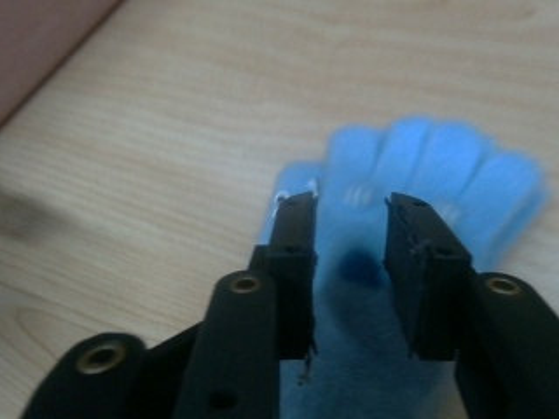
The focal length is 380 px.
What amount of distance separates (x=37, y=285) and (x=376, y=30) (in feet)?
0.650

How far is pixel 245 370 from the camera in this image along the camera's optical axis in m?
0.052

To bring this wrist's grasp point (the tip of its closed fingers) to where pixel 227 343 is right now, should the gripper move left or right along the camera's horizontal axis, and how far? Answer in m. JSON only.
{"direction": "left", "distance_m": 0.027}

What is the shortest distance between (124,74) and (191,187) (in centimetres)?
9.5

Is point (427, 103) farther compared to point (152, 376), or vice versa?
point (427, 103)

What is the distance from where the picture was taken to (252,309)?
66 mm

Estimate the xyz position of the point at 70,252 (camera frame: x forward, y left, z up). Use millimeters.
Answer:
(170, 89, -18)

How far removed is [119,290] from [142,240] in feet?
0.073

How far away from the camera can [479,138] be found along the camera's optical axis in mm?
121

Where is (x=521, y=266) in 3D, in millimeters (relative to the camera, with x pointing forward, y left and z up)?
(124, -84, -20)

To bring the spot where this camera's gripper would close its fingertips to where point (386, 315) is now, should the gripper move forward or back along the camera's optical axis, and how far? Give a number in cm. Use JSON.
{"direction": "back", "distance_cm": 1.7}

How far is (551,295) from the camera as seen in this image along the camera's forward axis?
4.65 inches

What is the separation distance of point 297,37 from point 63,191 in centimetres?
14.1

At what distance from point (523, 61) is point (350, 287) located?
14.5 centimetres

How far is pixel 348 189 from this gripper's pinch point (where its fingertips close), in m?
0.018

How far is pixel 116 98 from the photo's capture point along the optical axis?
212 millimetres

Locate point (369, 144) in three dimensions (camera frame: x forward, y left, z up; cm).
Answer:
(13.6, -3.3, 2.4)

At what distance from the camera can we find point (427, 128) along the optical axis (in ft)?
0.421

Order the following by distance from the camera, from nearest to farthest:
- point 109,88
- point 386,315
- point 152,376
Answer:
point 152,376, point 386,315, point 109,88

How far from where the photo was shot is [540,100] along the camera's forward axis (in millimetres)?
153

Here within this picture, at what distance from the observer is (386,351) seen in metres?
0.090

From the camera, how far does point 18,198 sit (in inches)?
7.58

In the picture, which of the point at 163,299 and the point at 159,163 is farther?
the point at 159,163

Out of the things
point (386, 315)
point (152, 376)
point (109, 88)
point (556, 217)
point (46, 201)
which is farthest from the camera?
point (109, 88)

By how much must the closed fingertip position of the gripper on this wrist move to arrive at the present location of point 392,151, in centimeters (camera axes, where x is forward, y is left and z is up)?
(1.7, -2.0, 2.9)

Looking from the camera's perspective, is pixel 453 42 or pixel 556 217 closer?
pixel 556 217

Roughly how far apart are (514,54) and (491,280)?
0.485ft
